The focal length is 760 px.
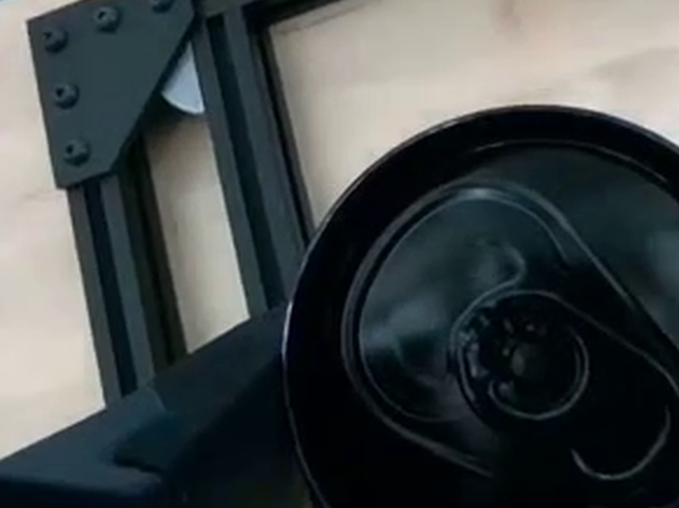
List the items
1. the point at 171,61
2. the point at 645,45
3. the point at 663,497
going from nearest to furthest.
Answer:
the point at 663,497
the point at 645,45
the point at 171,61

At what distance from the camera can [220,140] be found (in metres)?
0.25

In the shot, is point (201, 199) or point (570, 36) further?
point (201, 199)

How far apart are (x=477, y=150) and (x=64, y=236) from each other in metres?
0.22

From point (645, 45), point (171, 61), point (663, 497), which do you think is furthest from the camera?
point (171, 61)

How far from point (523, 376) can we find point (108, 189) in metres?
0.21

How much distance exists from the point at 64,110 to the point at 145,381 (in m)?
0.09

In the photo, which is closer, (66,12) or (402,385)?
(402,385)

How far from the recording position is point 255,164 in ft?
0.82

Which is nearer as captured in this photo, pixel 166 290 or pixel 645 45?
pixel 645 45

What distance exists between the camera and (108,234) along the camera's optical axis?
266mm

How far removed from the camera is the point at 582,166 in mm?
85

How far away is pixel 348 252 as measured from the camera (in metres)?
0.09

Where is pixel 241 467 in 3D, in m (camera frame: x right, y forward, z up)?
(-0.009, 0.076, -0.020)

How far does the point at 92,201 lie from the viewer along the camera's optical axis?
0.27 meters

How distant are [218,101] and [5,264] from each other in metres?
0.10

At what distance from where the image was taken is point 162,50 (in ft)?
0.83

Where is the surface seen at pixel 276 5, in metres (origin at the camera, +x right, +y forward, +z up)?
(-0.021, 0.257, 0.084)

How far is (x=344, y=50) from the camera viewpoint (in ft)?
0.85

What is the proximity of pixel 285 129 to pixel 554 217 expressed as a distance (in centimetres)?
18.5

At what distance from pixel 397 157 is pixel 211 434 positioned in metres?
0.04

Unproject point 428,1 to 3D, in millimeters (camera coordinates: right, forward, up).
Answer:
(30, 247, 85)

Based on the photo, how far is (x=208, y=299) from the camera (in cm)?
26.7
